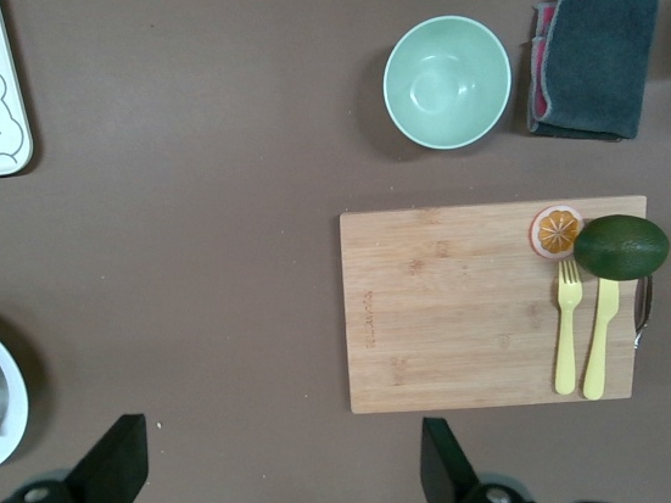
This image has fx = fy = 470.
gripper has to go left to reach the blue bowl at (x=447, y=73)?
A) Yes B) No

B

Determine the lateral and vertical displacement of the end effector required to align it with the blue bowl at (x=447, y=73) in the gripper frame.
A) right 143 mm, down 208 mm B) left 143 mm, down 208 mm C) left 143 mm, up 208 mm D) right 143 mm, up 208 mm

D

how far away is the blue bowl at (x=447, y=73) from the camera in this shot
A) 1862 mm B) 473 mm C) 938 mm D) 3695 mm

B

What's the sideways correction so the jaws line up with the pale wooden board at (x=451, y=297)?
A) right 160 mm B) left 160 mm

A

